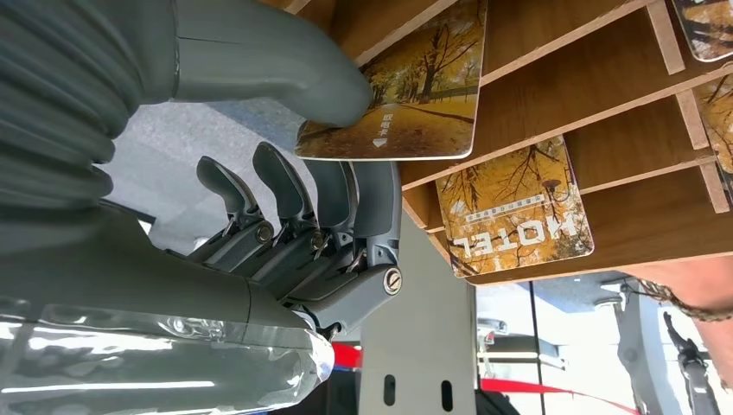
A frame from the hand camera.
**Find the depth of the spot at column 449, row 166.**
14.0 centimetres

